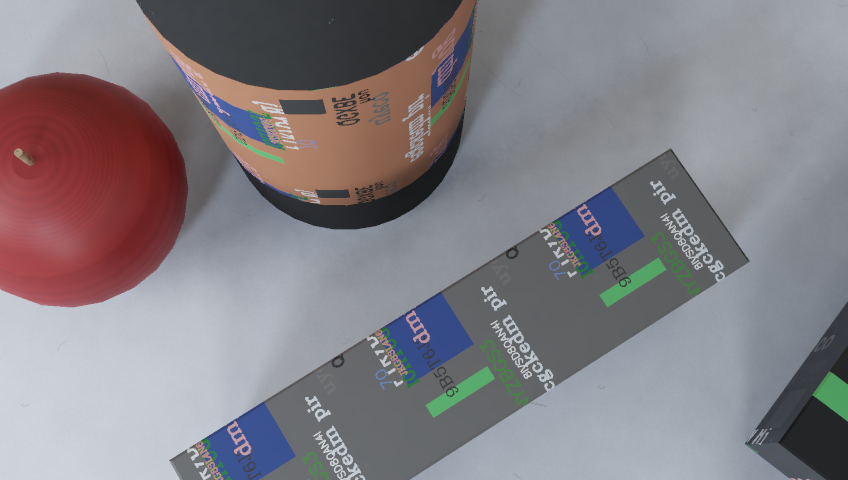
Question: Estimate how far from the lens the spot at pixel column 744, row 114 is.
Answer: roughly 40.8 centimetres

Question: Estimate how far from the lens the box at column 485, row 340 is.
Answer: roughly 30.5 centimetres

Question: Estimate how far from the lens the spot at pixel column 473, row 107 is.
Answer: roughly 40.9 centimetres

Question: Estimate how far from the lens the spot at pixel column 636, row 275 is.
Answer: roughly 30.9 centimetres

Question: Estimate how far from the lens the spot at pixel column 569, row 165 is.
Answer: roughly 40.4 centimetres

